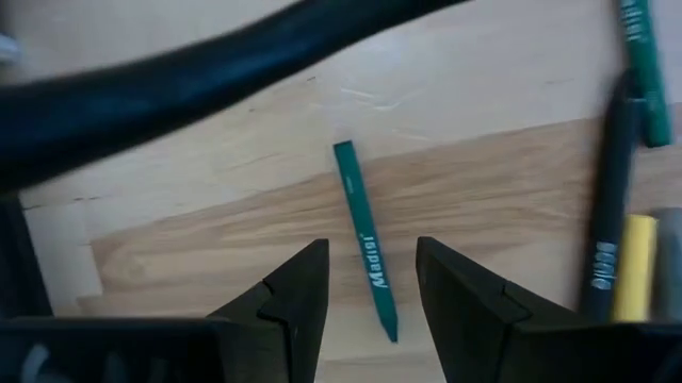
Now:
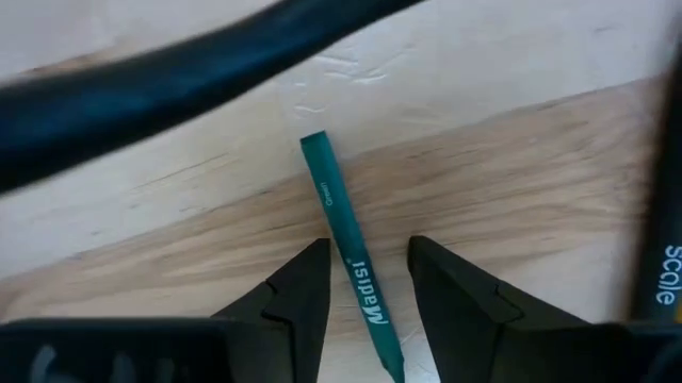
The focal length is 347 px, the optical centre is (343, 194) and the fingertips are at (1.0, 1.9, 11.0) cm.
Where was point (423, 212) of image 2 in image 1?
[420, 205]
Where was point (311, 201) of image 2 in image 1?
[339, 191]
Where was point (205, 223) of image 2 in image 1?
[261, 202]
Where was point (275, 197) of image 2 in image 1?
[313, 186]
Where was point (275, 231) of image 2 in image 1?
[310, 211]
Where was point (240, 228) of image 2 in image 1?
[286, 207]
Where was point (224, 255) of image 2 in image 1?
[272, 226]
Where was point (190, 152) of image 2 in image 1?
[255, 149]
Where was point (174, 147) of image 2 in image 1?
[244, 144]
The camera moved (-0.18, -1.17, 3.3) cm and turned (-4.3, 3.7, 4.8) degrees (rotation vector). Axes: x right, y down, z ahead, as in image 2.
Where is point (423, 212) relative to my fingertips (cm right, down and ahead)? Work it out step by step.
Same point in image 1: (420, 205)
Lens distortion: small
Without the rotation = (420, 205) rotated by (4.3, -3.7, -4.8) degrees = (396, 174)
Shift in y = 174 - 212 = -38 px
Pixels from centre = 174 - 194 = -20 px
Depth = (focal length · move down - pixels from centre · move ahead) / shift = (347 · (-1.17) - (-20) · 3.3) / (-38) = (-405.99 - (-66)) / (-38) = -339.99 / (-38) = 8.9 cm
Right of the camera = (x - centre x) · depth / focal length = (423 - 343) · 8.9 / 347 = 2.1 cm
Down from the camera = (y - centre y) · depth / focal length = (212 - 194) · 8.9 / 347 = 0.5 cm
Offset = (right, down, depth) - fingertips = (2.1, 0.5, 8.9) - (1.0, 1.9, 11.0) = (1.1, -1.4, -2.1) cm
Is that point where the fingertips would close? no
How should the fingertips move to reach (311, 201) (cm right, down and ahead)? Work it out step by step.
Same point in image 1: (339, 191)
Lens distortion: small
Without the rotation = (339, 191) rotated by (4.3, -3.7, -4.8) degrees = (315, 166)
Shift in y = 166 - 201 = -35 px
Pixels from centre = 166 - 194 = -28 px
Depth = (focal length · move down - pixels from centre · move ahead) / shift = (347 · (-1.17) - (-28) · 3.3) / (-35) = (-405.99 - (-92.4)) / (-35) = -313.59 / (-35) = 9.0 cm
Right of the camera = (x - centre x) · depth / focal length = (311 - 343) · 9.0 / 347 = -0.8 cm
Down from the camera = (y - centre y) · depth / focal length = (201 - 194) · 9.0 / 347 = 0.2 cm
Offset = (right, down, depth) - fingertips = (-0.8, 0.2, 9.0) - (1.0, 1.9, 11.0) = (-1.8, -1.7, -2.0) cm
Is that point where the fingertips would close? no
